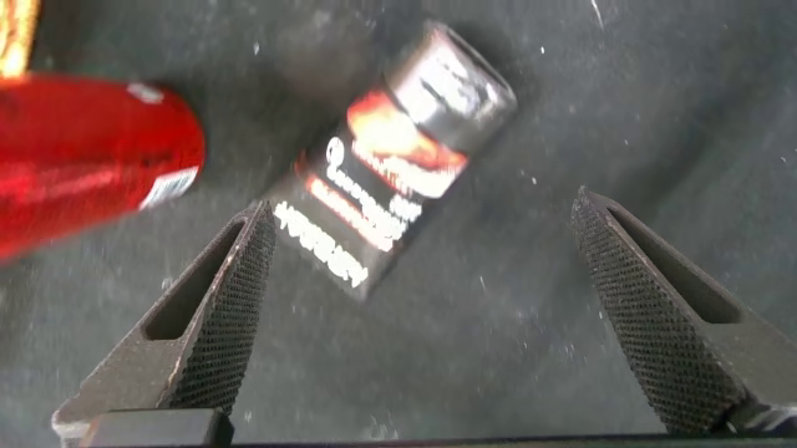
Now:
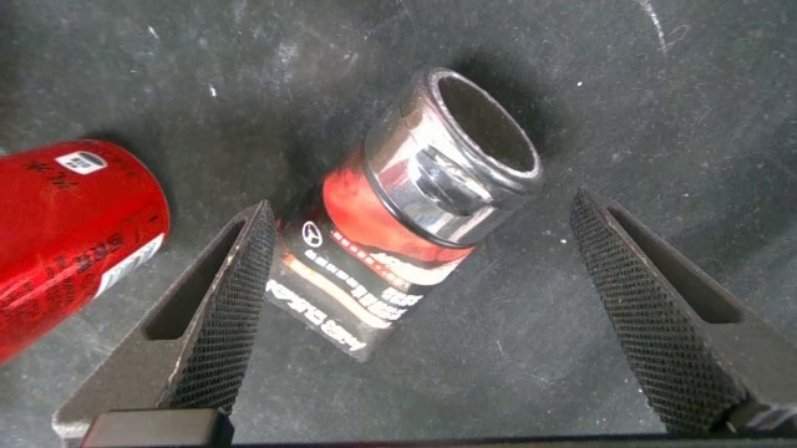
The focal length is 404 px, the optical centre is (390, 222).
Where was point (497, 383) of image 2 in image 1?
[481, 320]
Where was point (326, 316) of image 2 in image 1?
[335, 242]
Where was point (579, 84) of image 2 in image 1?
[542, 50]
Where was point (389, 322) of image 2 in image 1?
[391, 243]
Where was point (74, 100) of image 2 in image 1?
[136, 53]
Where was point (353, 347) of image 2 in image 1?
[354, 281]
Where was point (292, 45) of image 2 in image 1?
[325, 13]
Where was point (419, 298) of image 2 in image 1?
[420, 210]
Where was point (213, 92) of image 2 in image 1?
[256, 50]
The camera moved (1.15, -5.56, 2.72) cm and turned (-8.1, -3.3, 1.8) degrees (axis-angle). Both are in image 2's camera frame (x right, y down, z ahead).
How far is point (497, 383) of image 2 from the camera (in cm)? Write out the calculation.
Same point in image 1: (481, 320)
Lens distortion: small
With the camera's turn undone = (481, 320) rotated by (8.1, 3.3, -1.8) degrees = (506, 259)
Parallax in y = 259 − 383 = -124 px
Pixels from centre = 259 − 222 = 37 px
Depth = (focal length × move down − pixels from centre × move ahead) / parallax = (404 × (-5.56) − 37 × 2.72) / (-124) = (-2246.24 − 100.64) / (-124) = -2346.88 / (-124) = 18.9 cm
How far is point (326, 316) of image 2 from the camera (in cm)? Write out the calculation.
Same point in image 1: (335, 242)
Lens distortion: small
With the camera's turn undone = (335, 242) rotated by (8.1, 3.3, -1.8) degrees = (358, 186)
Parallax in y = 186 − 316 = -130 px
Pixels from centre = 186 − 222 = -36 px
Depth = (focal length × move down − pixels from centre × move ahead) / parallax = (404 × (-5.56) − (-36) × 2.72) / (-130) = (-2246.24 − (-97.92)) / (-130) = -2148.32 / (-130) = 16.5 cm
